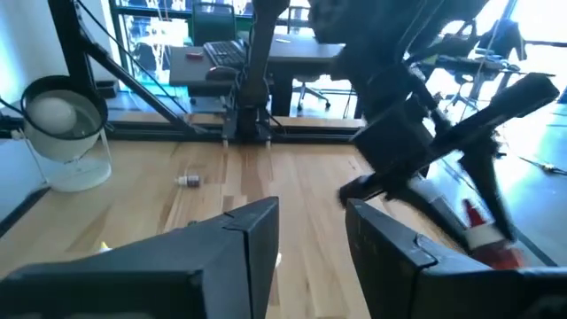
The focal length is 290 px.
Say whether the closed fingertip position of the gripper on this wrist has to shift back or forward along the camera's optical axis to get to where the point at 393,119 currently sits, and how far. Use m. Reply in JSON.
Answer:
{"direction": "forward", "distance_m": 0.092}

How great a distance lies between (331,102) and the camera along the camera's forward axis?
11.341 ft

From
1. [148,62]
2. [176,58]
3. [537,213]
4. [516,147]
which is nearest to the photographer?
[176,58]

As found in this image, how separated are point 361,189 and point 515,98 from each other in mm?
134

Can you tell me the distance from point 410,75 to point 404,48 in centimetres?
2.6

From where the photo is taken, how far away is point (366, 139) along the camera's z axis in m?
0.214

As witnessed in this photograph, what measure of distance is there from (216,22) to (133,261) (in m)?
3.526

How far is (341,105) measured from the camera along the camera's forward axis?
3444 mm

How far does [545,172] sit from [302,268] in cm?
305.4

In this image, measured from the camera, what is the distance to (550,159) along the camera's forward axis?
8.914 feet

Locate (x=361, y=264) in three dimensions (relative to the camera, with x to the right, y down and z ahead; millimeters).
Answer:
(22, 33, 89)

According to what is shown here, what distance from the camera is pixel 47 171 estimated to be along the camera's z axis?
53.9 cm

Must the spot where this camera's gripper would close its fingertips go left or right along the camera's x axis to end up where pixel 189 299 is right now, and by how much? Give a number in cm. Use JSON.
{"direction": "left", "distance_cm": 2.3}

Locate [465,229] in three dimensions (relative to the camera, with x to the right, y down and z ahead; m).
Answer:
(0.151, 0.060, 0.245)

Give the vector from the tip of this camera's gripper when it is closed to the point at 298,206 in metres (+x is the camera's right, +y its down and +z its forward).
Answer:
(0.006, 0.072, 0.435)

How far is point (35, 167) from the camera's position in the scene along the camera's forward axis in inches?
22.83

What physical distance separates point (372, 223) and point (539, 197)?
2.842 m

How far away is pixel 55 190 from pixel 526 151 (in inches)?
143.40

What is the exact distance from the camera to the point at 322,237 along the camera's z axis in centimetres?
48.1

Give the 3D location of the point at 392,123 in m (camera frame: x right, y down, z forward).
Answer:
(0.072, -0.025, 0.203)

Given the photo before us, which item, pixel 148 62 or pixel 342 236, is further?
pixel 148 62

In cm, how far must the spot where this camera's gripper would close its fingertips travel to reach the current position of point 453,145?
17.1

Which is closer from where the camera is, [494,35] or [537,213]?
[537,213]

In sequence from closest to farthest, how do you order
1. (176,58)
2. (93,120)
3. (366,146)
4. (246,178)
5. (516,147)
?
(366,146) < (93,120) < (246,178) < (176,58) < (516,147)

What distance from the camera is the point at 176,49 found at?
1351 millimetres

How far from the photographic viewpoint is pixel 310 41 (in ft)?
4.102

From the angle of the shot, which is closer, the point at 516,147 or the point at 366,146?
the point at 366,146
